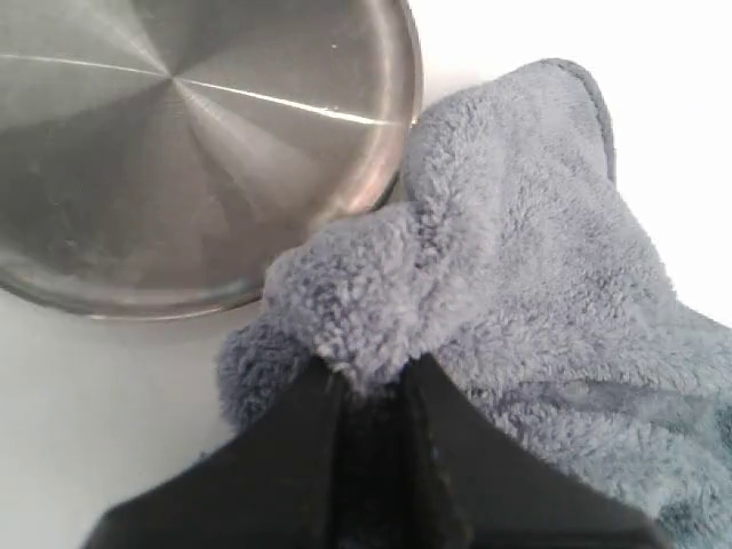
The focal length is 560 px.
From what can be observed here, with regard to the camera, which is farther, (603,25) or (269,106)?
(603,25)

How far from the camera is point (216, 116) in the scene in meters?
0.30

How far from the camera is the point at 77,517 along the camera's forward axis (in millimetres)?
248

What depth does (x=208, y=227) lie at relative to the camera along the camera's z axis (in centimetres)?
28.2

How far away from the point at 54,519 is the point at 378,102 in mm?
249

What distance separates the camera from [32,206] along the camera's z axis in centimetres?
27.7

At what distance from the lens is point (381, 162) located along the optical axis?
11.50 inches

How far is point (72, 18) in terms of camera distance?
303mm

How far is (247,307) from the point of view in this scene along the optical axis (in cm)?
27.7

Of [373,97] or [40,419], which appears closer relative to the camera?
[40,419]

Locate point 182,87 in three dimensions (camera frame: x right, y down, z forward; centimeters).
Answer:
(-9.6, -8.6, 29.8)

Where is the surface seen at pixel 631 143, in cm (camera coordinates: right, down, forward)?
(14.7, -6.0, 31.5)

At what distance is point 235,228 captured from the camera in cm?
28.2

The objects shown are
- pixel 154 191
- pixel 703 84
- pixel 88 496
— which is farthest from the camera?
pixel 703 84

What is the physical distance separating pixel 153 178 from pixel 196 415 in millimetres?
119

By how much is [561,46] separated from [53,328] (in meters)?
0.31

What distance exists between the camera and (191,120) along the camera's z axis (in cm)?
29.4

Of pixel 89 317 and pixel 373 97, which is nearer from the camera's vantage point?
pixel 89 317

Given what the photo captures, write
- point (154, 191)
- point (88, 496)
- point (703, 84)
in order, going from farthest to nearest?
point (703, 84) → point (154, 191) → point (88, 496)

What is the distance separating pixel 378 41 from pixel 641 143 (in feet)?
0.51

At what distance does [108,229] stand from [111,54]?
0.10 metres

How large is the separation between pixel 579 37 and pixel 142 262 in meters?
0.27

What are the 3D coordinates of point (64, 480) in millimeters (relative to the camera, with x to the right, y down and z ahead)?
(-133, 102, 252)
